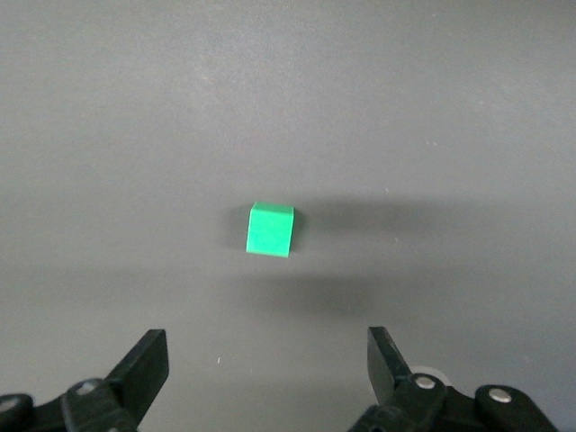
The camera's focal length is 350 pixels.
Judging by eye, the spot at (274, 110) is 29.5 cm from the camera.
The segment joining the spot at (172, 161) and the spot at (306, 163) has a length of 11.7 cm.
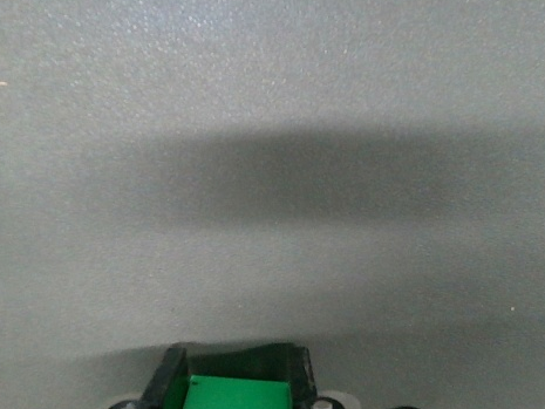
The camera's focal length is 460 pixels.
Judging by eye, the spot at (416, 242) is 14.7 cm from the camera.
The segment joining the spot at (440, 365) and the spot at (237, 49) has a length of 12.5 cm.
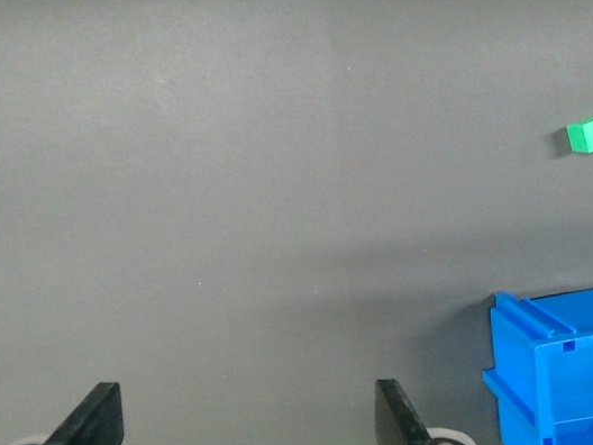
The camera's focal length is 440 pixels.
Judging by eye, the spot at (537, 363) is 47.5 cm from the camera.
The segment joining the spot at (154, 248) and the spot at (462, 403) has a length of 49.9 cm.
